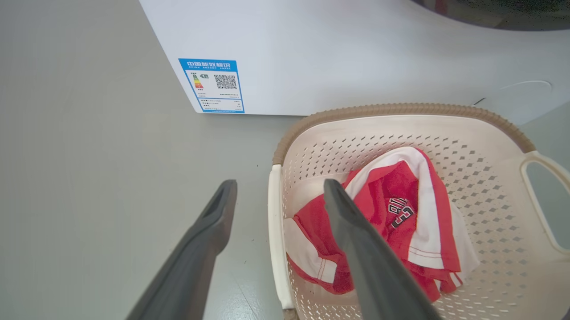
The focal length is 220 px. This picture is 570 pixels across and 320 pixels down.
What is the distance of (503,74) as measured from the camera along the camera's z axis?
26.5cm

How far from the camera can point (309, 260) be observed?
24.7 cm

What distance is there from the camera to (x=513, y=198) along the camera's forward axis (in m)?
0.240

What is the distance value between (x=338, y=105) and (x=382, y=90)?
2.67 inches

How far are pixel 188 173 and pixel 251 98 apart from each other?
0.556 ft

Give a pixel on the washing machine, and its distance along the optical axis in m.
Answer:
(356, 54), 0.243 m

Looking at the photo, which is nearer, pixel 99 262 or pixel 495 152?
pixel 495 152

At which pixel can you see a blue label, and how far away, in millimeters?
(213, 86), 303 millimeters

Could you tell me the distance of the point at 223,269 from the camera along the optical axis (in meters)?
0.313

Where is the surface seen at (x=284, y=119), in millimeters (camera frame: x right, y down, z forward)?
(0, -61, 399)

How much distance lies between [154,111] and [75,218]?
0.725 ft

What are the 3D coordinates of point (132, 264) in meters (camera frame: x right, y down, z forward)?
(-0.223, 0.165, 0.309)

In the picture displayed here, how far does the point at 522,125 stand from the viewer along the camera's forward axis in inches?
15.40

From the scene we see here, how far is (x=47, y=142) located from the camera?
0.389 meters

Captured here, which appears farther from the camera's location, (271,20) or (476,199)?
(476,199)

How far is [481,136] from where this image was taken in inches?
10.19

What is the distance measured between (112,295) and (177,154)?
0.224 meters

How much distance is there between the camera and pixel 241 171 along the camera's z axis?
370 mm

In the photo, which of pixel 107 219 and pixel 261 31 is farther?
pixel 107 219
